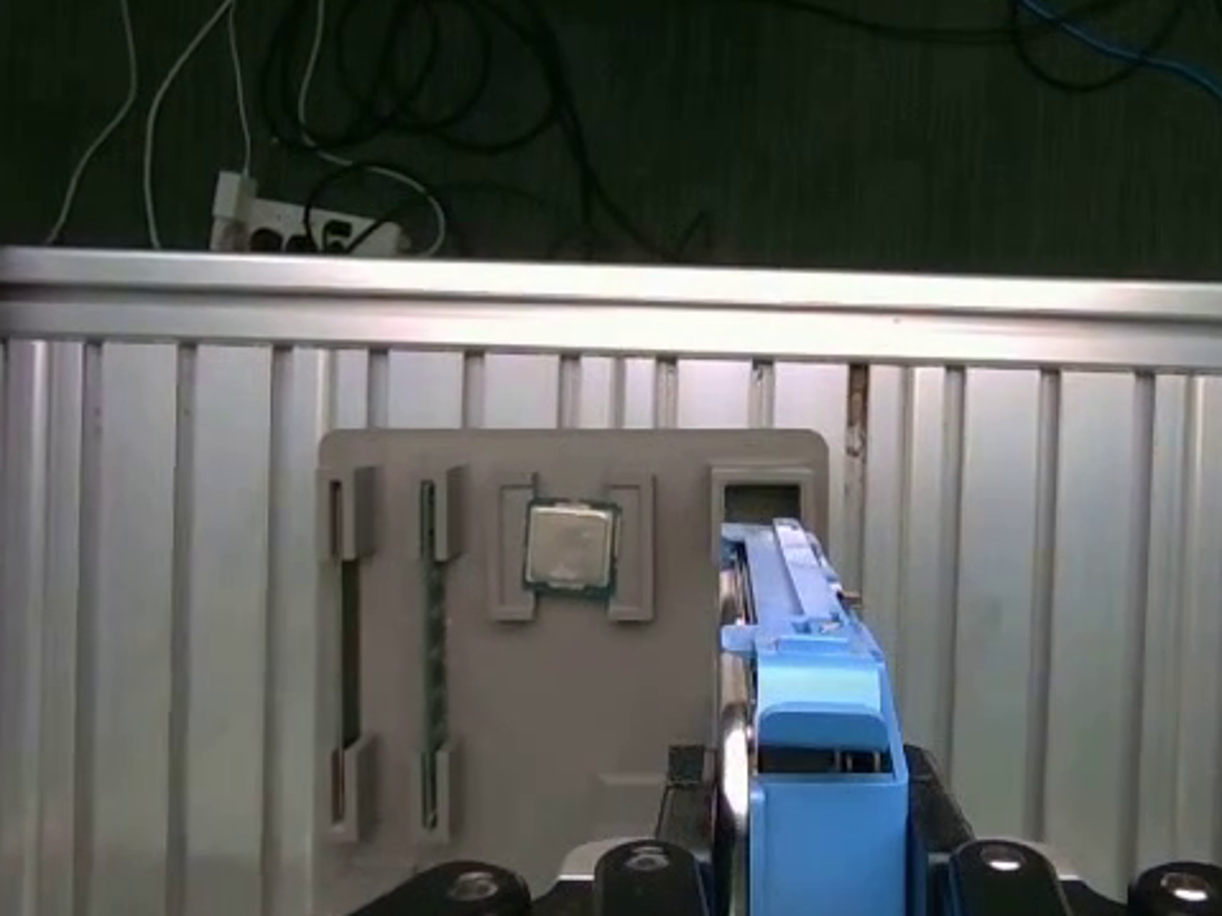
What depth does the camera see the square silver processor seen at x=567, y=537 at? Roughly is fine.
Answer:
399 mm
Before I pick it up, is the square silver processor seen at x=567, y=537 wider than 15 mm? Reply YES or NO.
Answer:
YES
